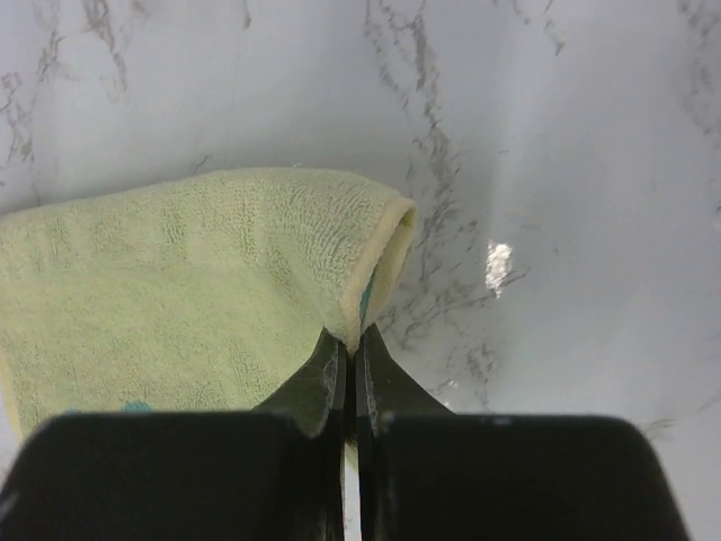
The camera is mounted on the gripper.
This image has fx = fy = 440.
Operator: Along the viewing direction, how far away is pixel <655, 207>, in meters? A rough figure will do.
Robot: Approximately 0.17 meters.
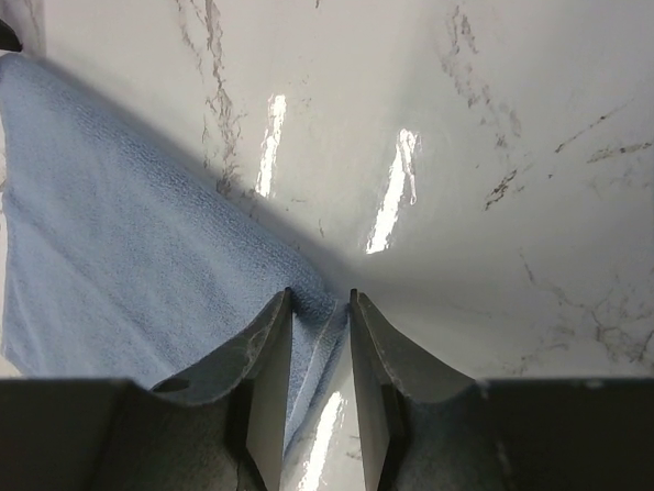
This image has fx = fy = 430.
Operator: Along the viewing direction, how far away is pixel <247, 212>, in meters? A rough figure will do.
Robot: Approximately 0.18 meters.
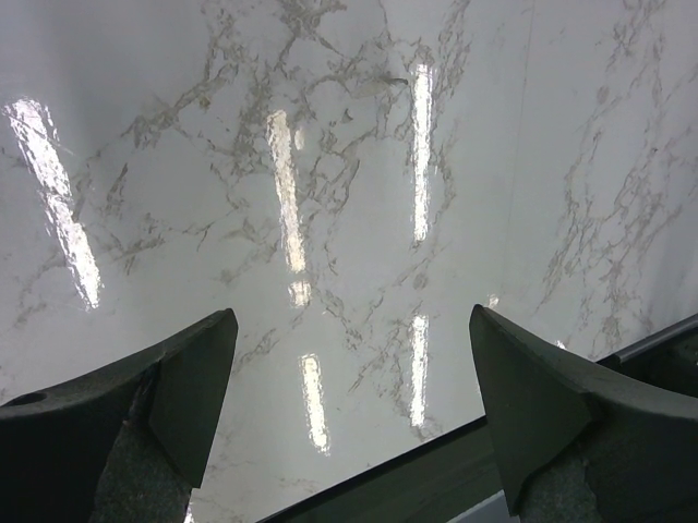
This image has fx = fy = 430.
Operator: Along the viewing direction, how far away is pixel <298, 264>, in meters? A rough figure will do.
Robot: Approximately 0.25 meters.
